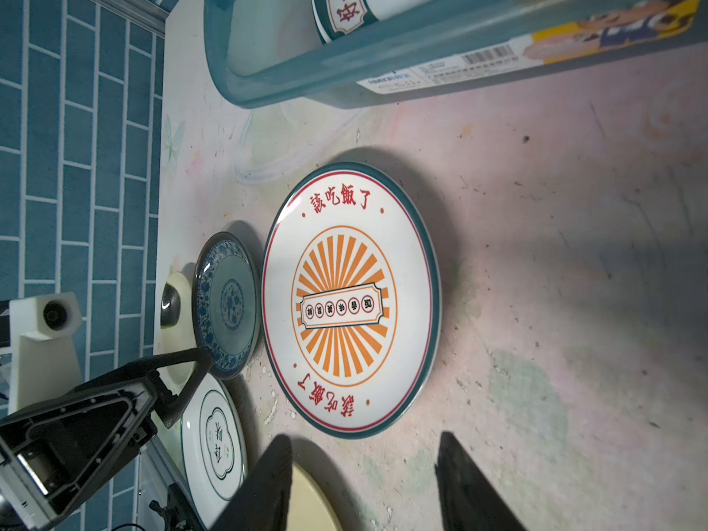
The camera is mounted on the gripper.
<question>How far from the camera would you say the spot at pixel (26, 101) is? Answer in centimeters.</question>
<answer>Roughly 47.0 cm</answer>
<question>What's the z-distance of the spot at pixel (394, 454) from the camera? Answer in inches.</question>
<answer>Roughly 7.9 in</answer>
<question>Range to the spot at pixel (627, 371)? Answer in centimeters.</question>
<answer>Roughly 12.3 cm</answer>
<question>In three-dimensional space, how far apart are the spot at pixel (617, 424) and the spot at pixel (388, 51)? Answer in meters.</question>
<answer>Roughly 0.166 m</answer>
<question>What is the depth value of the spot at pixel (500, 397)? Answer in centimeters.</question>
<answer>Roughly 15.5 cm</answer>
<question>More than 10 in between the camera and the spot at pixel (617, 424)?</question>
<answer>No</answer>
